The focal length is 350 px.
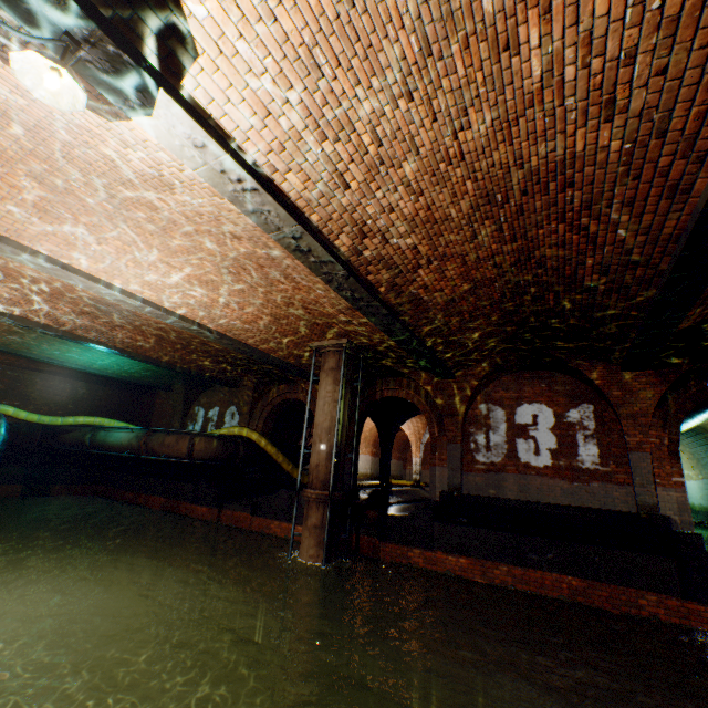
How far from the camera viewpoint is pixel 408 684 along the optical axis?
29.1 feet

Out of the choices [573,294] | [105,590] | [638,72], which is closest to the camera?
[638,72]

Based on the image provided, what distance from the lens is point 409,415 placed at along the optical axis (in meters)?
19.5

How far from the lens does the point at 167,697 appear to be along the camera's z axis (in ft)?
31.2

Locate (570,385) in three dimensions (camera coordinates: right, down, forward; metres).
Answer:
(6.78, 0.99, 11.10)

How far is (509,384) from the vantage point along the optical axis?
472 inches

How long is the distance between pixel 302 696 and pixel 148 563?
31.8 feet

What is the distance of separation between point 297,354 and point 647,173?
9.49m

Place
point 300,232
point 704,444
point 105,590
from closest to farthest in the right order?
1. point 300,232
2. point 105,590
3. point 704,444

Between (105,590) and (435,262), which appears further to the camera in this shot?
(105,590)

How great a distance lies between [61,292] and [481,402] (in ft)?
41.5

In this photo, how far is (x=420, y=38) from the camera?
304 cm

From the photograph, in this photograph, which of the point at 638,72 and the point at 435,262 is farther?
the point at 435,262

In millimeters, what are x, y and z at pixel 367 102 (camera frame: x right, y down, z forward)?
(140, -2540, 3572)

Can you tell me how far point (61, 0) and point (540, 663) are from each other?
12433mm

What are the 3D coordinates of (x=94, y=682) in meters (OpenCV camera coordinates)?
(-7.40, 9.36, 10.10)

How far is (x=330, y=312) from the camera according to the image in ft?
27.7

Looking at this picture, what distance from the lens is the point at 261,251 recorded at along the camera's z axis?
20.0 feet

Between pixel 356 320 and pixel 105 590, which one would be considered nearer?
pixel 356 320

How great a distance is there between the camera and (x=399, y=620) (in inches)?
370

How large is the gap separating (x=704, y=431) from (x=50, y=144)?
24.1 metres

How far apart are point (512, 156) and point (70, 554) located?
23042 millimetres

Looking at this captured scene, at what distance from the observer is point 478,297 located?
7273 millimetres
